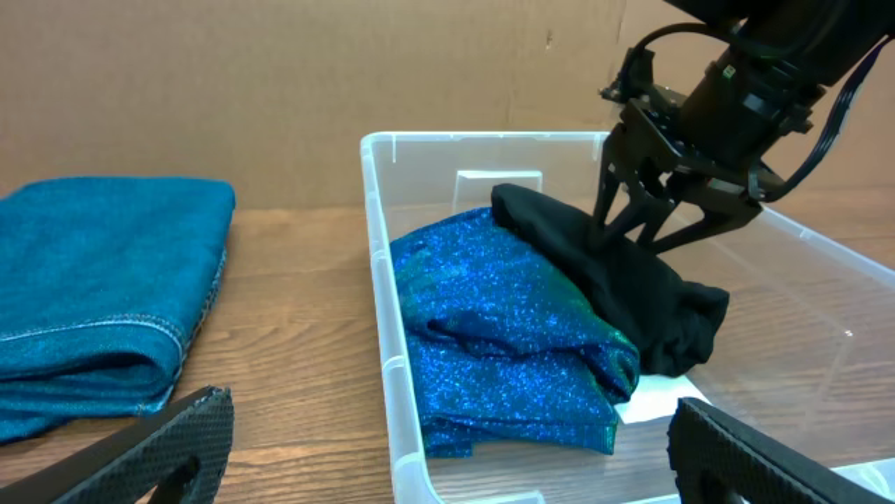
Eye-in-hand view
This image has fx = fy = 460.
- the black cloth at 631,293 lateral displacement (m; count right as positive): +0.128
- range to the black cloth at 631,293 (m): 0.319
